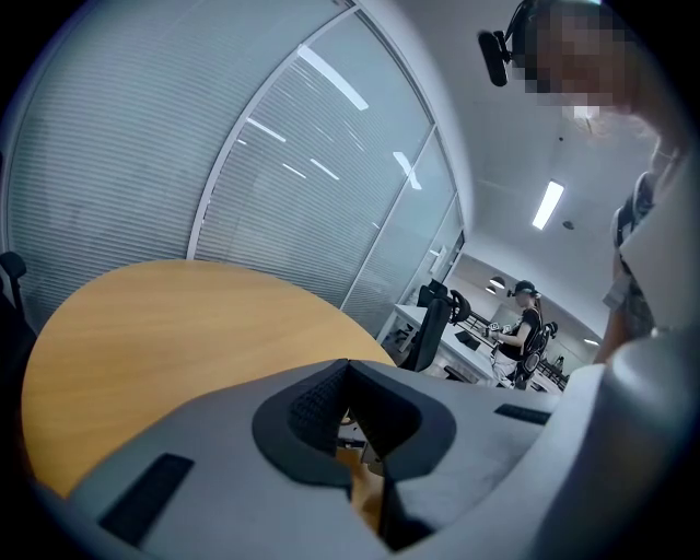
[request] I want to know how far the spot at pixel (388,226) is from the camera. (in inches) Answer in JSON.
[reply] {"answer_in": 51.8}
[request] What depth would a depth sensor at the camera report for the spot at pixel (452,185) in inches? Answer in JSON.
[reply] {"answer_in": 68.2}
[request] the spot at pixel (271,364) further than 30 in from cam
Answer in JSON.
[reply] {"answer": false}
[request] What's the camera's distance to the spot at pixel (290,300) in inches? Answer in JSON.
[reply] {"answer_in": 26.6}
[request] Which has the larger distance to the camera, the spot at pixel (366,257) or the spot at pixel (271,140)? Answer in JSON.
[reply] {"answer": "spot at pixel (366,257)"}
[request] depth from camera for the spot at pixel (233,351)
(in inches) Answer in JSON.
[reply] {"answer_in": 12.3}
